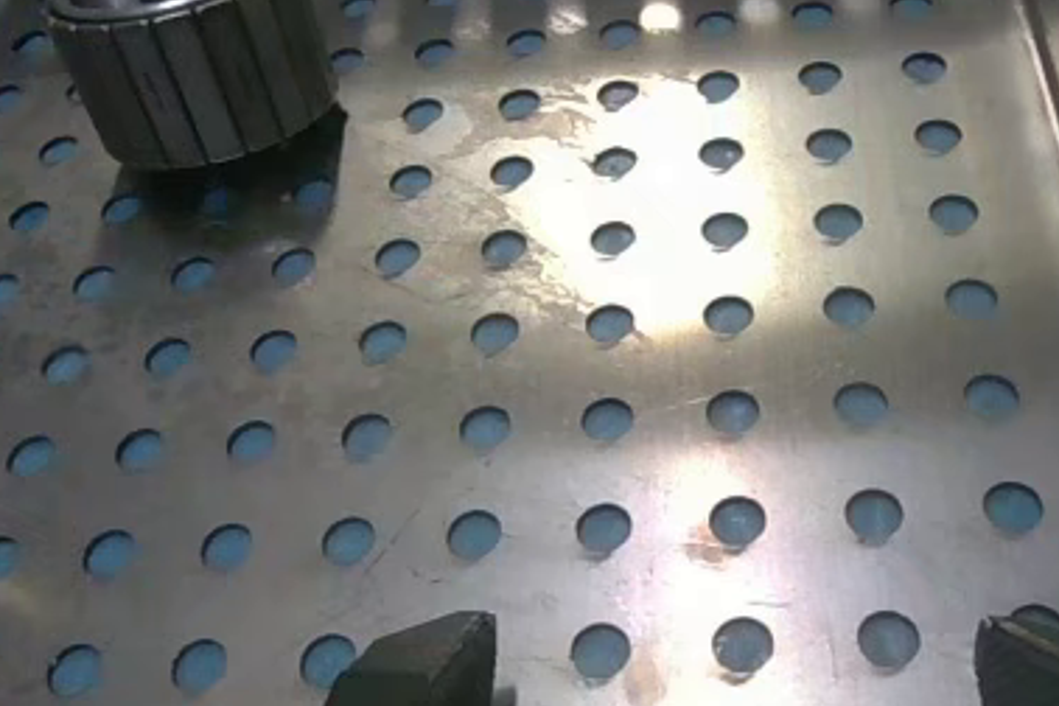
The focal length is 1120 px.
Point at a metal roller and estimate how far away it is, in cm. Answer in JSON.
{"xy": [191, 49], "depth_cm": 15.3}
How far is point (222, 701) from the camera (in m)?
0.123
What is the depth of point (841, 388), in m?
0.137
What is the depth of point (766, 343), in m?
0.143
